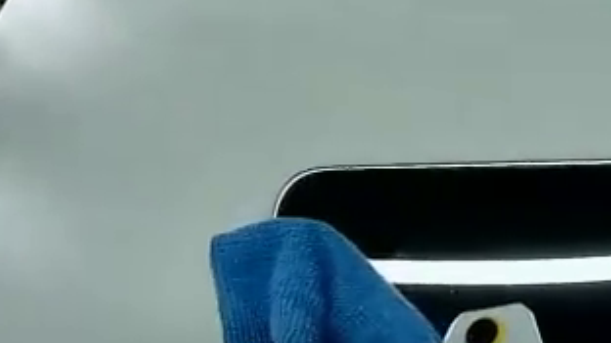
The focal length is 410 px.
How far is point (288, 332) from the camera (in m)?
0.101
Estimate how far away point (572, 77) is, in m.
0.126
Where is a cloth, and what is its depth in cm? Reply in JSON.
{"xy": [304, 300], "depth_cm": 10.5}
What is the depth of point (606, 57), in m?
0.120
